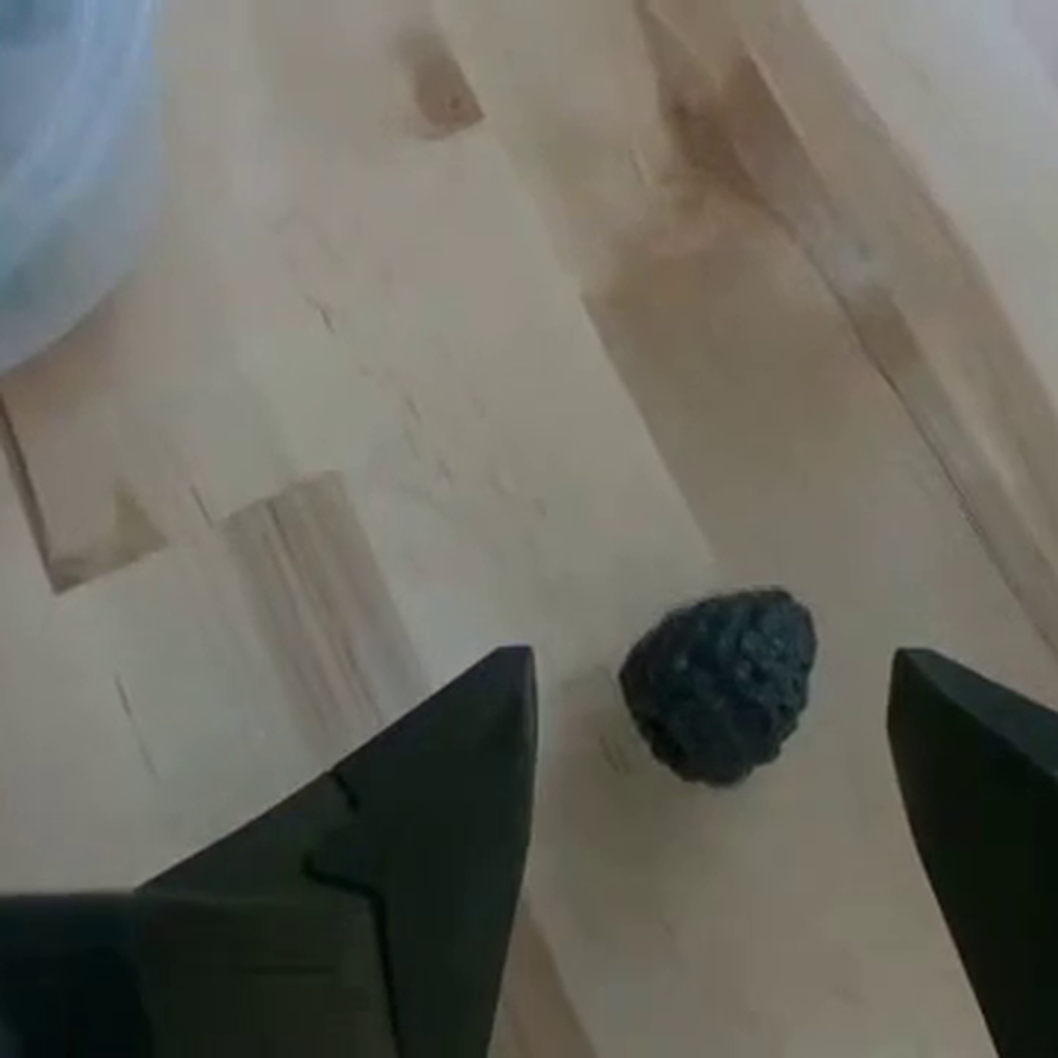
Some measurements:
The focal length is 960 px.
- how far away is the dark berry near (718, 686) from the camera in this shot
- Close to 12.1 centimetres.
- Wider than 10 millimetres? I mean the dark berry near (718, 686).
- Yes.
